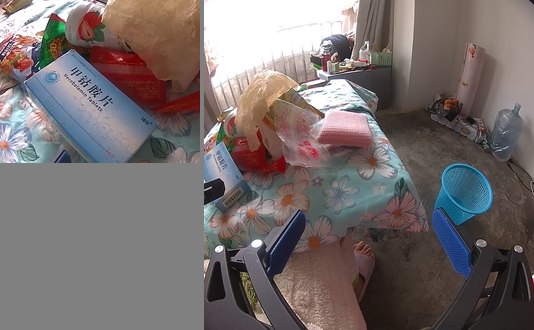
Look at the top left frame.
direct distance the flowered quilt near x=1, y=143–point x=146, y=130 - 18.4 cm
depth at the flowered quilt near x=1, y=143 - 21.1 cm
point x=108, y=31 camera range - 22.6 cm
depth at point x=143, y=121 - 17.6 cm
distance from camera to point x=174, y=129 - 19.8 cm
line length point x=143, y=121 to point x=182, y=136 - 5.6 cm
